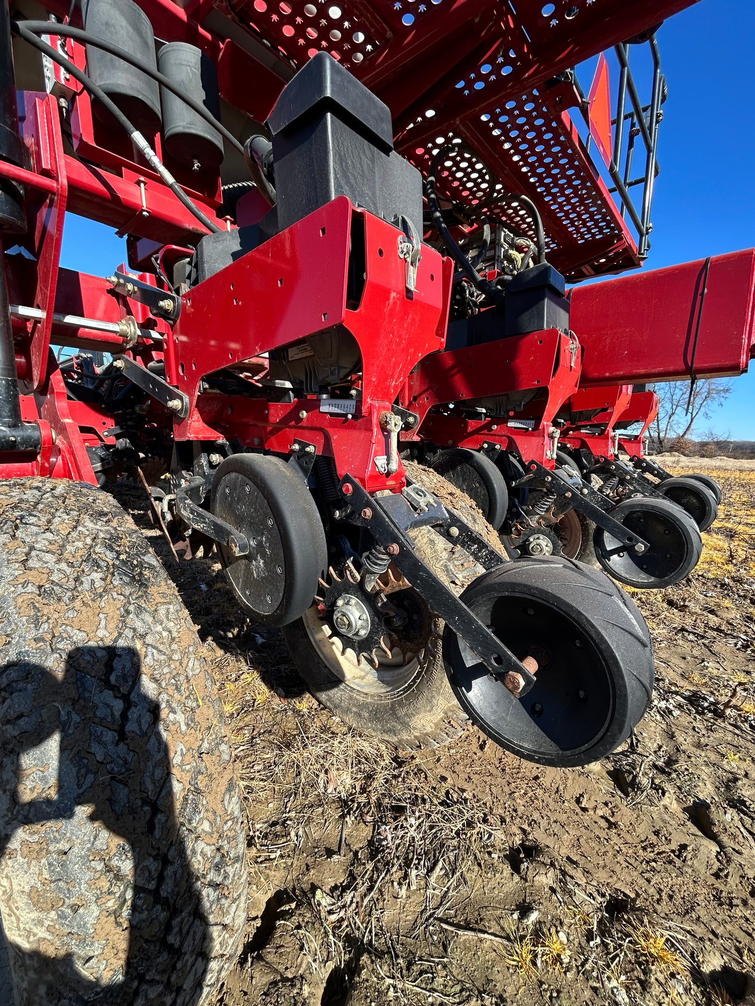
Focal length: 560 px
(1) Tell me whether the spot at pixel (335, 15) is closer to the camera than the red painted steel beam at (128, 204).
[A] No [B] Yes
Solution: B
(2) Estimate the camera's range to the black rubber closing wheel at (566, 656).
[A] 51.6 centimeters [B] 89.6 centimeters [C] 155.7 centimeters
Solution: B
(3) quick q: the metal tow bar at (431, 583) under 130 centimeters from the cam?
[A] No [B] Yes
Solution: B
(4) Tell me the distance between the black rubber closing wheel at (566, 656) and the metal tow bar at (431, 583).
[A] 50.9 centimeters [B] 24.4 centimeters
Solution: B
